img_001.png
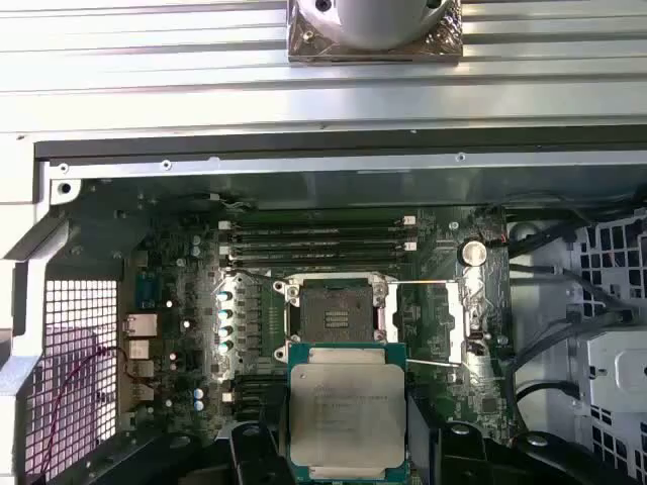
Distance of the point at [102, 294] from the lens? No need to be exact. About 28 cm.
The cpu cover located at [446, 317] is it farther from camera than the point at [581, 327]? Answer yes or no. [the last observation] Yes.
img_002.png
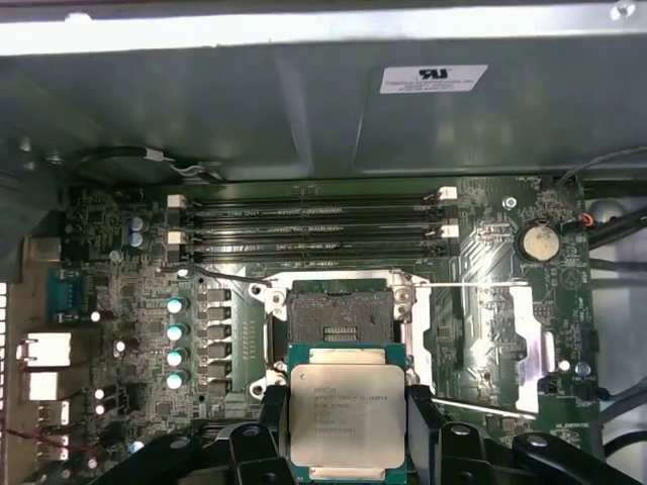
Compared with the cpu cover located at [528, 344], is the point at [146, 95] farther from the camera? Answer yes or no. No.
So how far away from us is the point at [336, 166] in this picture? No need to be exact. About 21 cm.
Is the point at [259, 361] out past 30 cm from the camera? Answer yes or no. No.
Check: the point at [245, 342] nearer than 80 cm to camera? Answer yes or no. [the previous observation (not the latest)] Yes.
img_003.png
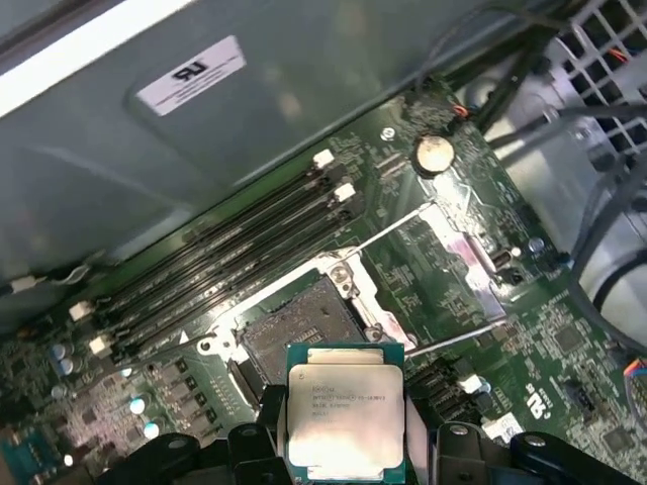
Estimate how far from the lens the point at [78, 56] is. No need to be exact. About 7 cm.
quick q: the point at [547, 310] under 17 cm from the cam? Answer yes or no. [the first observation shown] No.
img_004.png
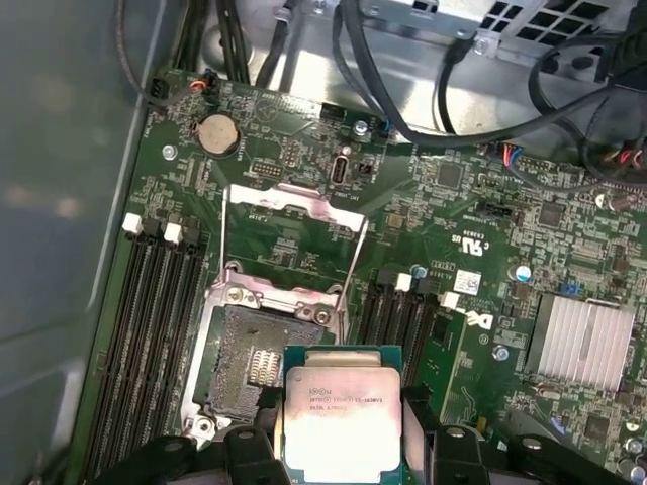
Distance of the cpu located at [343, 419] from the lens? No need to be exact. About 15 cm.
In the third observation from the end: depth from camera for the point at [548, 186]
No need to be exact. About 23 cm.
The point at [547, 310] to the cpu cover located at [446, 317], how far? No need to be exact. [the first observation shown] About 9 cm.
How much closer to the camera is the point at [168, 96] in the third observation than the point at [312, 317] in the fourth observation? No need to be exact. 9 cm.
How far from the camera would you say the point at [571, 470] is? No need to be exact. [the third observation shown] About 9 cm.
